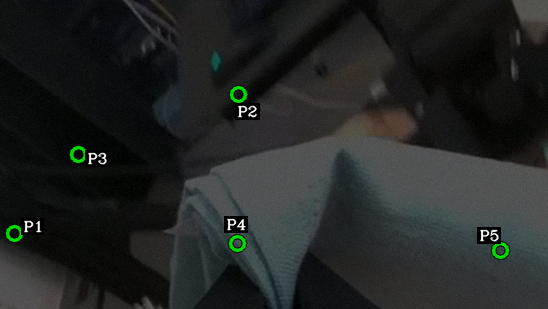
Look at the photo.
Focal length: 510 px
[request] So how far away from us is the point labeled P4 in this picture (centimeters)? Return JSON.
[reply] {"answer_cm": 8.6}
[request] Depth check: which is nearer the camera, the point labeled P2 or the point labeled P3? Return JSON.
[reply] {"answer": "point labeled P2"}
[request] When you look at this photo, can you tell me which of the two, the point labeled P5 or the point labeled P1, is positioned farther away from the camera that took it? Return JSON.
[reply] {"answer": "point labeled P1"}
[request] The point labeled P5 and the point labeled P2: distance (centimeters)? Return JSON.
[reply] {"answer_cm": 66.9}
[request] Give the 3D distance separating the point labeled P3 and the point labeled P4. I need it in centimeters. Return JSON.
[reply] {"answer_cm": 274.3}
